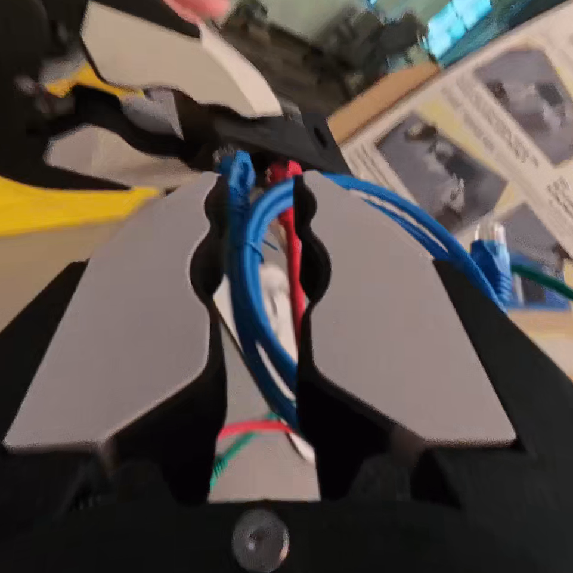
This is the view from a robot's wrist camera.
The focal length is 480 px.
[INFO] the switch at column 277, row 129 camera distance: 0.21 meters
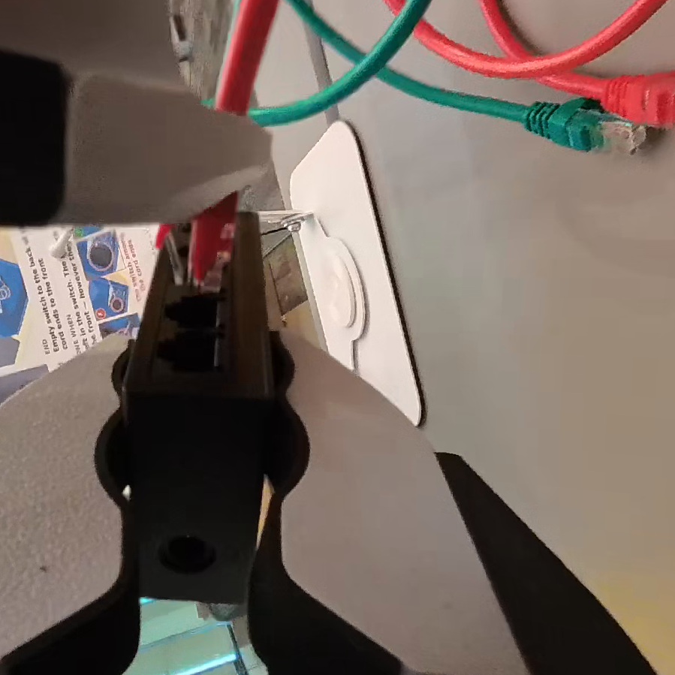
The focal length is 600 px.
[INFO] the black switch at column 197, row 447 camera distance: 0.10 meters
